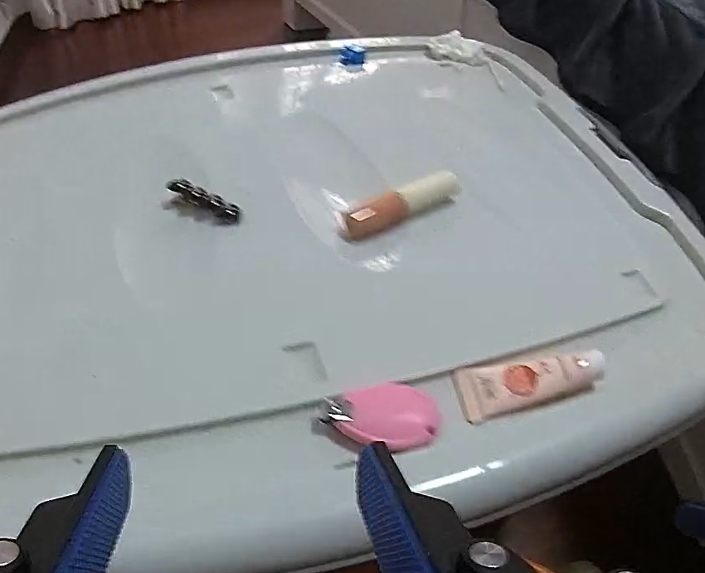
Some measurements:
I want to know how far the spot at (289, 26) is from the camera.
145.7 cm
Say the depth of the spot at (245, 57).
45.8 cm
Estimate depth: the spot at (107, 291).
27.0 cm
How far is the spot at (230, 269) beyond the spot at (264, 428) as seen from the camera?
6.3 cm
Pick the nearer of the spot at (63, 572) and the spot at (481, 365).
The spot at (63, 572)
Give an estimate of the distance between the spot at (230, 269) and the spot at (264, 428).
10.2 cm
